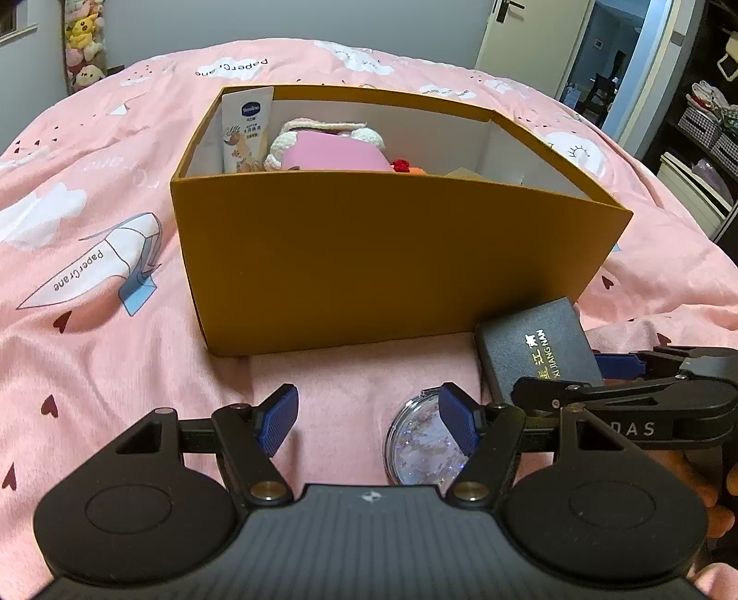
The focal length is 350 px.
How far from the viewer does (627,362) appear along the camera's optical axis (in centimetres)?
19.2

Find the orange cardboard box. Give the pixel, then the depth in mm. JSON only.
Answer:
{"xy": [397, 263], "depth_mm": 176}

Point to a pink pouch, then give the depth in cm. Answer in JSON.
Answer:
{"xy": [330, 155], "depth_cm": 22.0}

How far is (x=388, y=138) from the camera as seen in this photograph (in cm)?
32.8

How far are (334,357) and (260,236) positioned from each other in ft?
0.32

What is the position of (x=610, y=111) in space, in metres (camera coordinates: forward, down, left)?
(2.408, -1.986, -2.414)

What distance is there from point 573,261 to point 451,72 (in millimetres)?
1128

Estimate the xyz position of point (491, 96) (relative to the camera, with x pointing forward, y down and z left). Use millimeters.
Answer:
(787, -593, -336)

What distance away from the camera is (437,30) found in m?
1.60

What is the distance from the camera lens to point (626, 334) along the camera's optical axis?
228 mm

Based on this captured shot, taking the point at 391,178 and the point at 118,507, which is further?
the point at 391,178

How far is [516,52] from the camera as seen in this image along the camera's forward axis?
168.4 centimetres

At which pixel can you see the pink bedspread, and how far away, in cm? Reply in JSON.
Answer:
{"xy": [92, 351], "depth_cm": 14.5}

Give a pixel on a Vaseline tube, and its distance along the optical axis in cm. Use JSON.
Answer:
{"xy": [245, 132], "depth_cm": 26.3}

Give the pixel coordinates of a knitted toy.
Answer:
(323, 127)

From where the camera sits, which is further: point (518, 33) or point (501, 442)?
point (518, 33)

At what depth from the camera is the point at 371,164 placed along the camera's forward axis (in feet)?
0.75

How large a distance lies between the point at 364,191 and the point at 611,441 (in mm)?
129

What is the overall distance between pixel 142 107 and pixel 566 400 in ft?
2.18

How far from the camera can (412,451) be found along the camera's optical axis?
18.8cm

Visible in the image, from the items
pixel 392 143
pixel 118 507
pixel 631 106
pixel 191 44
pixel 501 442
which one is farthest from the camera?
pixel 631 106

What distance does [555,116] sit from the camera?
0.75m
